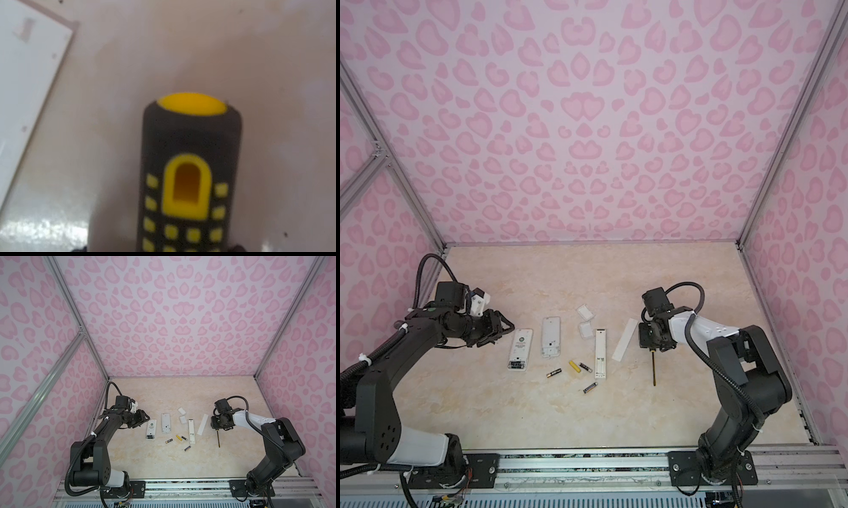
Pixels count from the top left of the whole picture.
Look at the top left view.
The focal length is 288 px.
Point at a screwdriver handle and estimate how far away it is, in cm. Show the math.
Position in the image: (188, 222)
Edge pixels: (137, 223), (228, 228)
Size in pixels = √((228 - 137)² + (228 - 223)²) = 91 px
Real size ≈ 2.3 cm
Distance from the camera = focal length · real size / size in pixels = 288 · 2.3 / 91 = 7.3 cm
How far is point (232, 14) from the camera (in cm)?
8.7
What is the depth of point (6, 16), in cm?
9.2
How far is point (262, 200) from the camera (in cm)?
9.4
